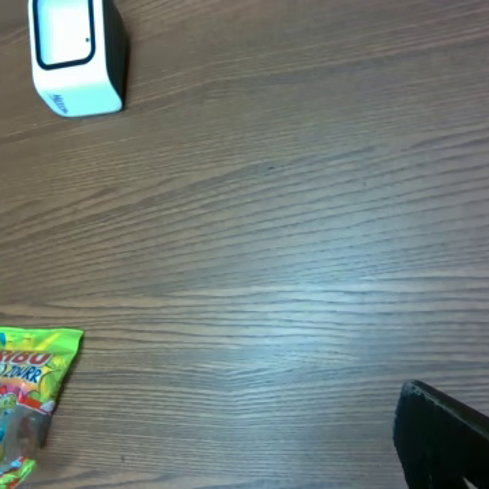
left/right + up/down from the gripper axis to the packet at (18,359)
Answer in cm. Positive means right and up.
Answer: [-15.9, -21.1]
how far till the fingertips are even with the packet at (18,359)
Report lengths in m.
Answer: 0.271
